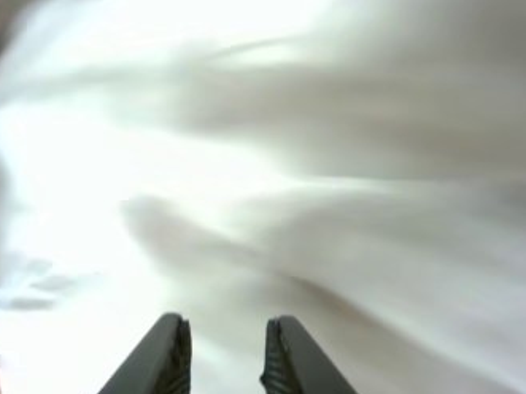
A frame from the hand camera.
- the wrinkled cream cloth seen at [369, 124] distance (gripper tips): 91 mm
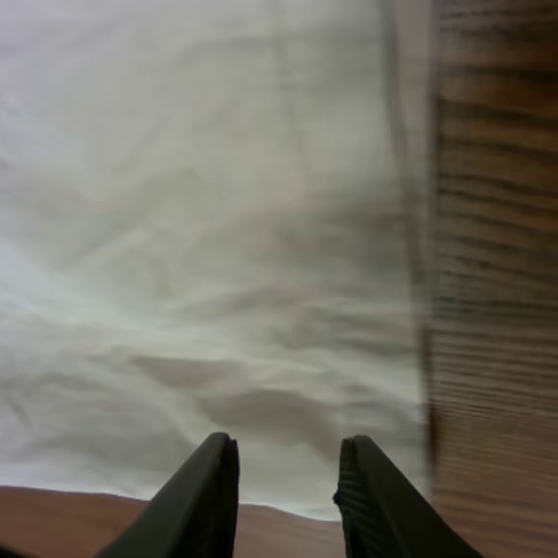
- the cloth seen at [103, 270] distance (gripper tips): 130 mm
